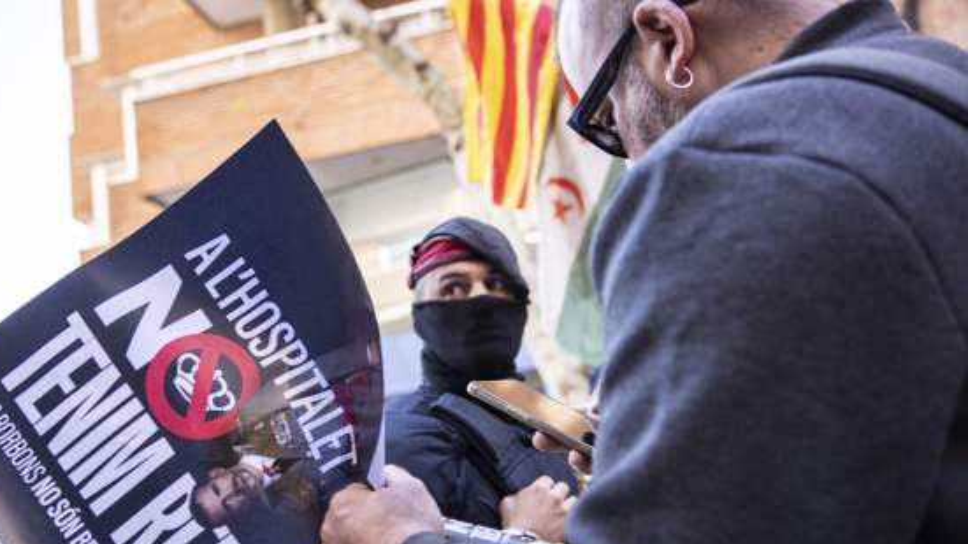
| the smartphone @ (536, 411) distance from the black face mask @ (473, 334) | 0.9m |
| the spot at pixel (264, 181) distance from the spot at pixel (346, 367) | 0.2m |
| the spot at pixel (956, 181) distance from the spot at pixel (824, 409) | 0.2m |
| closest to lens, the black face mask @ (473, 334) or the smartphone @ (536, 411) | the smartphone |
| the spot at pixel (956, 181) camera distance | 1.7m |
